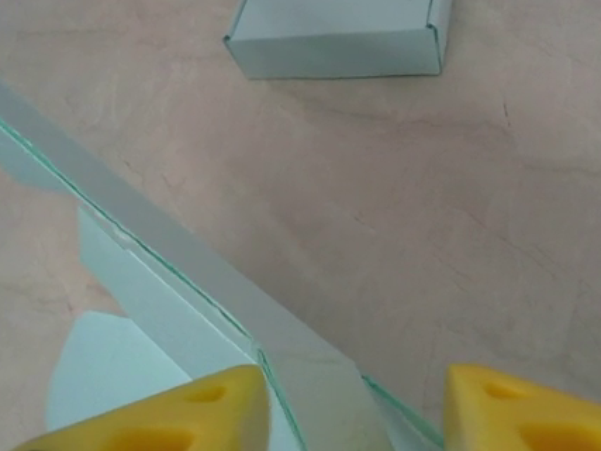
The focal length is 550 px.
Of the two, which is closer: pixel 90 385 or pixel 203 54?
pixel 90 385

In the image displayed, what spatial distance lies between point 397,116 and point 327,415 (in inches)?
11.49

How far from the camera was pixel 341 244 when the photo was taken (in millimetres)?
332

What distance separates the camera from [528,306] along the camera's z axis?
0.914ft

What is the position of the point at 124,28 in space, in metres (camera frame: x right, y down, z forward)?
(-0.161, -0.181, 0.510)

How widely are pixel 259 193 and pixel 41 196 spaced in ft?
0.604

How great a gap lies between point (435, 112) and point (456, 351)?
156 millimetres

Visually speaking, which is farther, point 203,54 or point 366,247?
point 203,54

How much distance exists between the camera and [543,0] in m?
0.363

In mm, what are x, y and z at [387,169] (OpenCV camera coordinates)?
(55, -35, 345)

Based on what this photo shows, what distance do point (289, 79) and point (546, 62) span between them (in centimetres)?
18.2

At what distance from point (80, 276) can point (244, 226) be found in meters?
0.119

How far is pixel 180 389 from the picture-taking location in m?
0.085

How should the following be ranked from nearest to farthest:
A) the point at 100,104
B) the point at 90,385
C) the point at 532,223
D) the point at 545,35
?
the point at 532,223, the point at 90,385, the point at 545,35, the point at 100,104

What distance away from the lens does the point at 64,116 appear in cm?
47.7

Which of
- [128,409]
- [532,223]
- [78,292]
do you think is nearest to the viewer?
[128,409]

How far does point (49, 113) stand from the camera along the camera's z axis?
0.484 meters

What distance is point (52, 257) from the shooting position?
40.5cm

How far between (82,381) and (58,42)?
34.9 cm

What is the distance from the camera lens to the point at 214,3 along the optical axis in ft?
1.586

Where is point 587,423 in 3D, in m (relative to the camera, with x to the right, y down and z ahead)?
(0.036, 0.025, 0.069)

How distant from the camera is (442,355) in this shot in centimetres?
28.3
